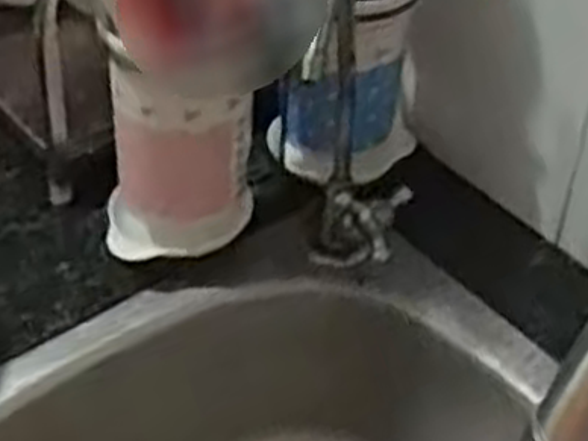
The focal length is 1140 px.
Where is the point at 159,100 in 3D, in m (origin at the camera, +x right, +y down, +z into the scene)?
(-0.069, -0.062, 0.593)

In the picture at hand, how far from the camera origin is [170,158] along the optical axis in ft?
2.04

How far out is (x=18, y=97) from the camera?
0.82 metres

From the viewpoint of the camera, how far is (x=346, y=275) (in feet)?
2.25

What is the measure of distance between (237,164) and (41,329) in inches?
5.50

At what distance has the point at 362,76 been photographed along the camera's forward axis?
659mm

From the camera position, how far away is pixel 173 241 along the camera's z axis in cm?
65.8

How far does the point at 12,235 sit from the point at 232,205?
0.15 meters

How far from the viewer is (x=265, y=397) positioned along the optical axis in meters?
0.69

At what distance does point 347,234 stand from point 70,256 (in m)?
0.16

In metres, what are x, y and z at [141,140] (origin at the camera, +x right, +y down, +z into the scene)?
(-0.081, -0.043, 0.614)

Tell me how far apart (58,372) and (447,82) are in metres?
0.36

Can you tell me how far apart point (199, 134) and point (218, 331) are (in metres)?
0.12

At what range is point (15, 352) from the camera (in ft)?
2.07

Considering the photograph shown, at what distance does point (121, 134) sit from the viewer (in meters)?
0.62

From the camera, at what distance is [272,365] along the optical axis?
26.76 inches

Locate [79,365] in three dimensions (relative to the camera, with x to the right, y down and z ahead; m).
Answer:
(-0.116, 0.079, 0.637)
